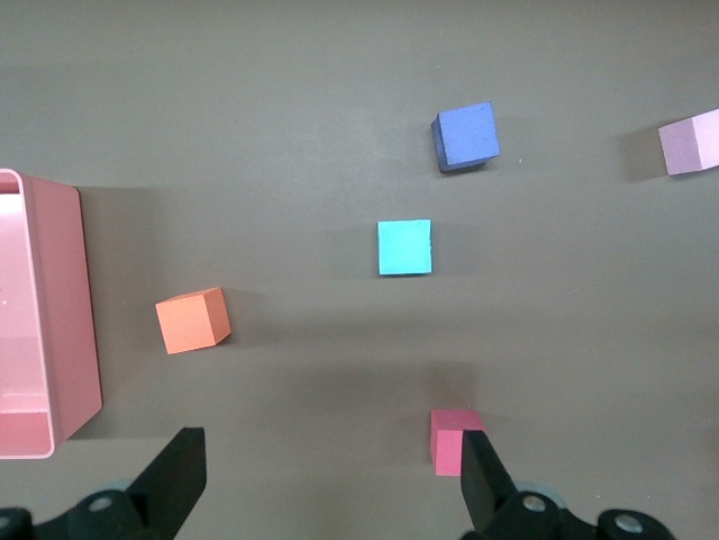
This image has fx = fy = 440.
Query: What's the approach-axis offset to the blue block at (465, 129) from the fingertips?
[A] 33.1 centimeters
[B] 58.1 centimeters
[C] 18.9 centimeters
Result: [A]
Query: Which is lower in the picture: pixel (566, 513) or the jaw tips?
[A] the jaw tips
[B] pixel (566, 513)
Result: [B]
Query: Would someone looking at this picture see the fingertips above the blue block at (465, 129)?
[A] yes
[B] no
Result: [B]
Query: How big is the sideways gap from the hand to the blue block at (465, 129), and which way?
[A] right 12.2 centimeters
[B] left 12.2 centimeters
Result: [A]
